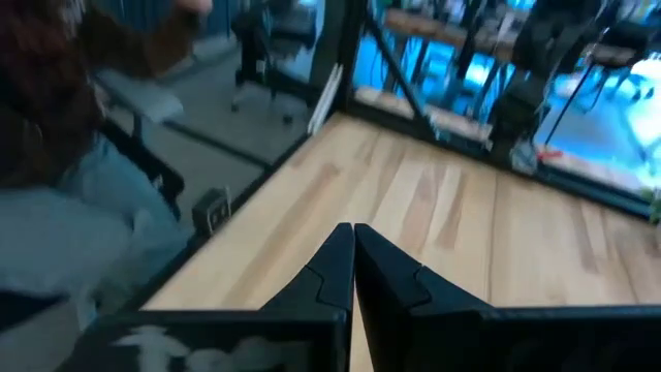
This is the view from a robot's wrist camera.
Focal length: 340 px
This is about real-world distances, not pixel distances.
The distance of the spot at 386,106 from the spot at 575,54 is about 44cm.
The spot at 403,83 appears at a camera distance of 69cm.
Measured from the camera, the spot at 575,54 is 40cm away.
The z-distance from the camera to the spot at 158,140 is 196cm.
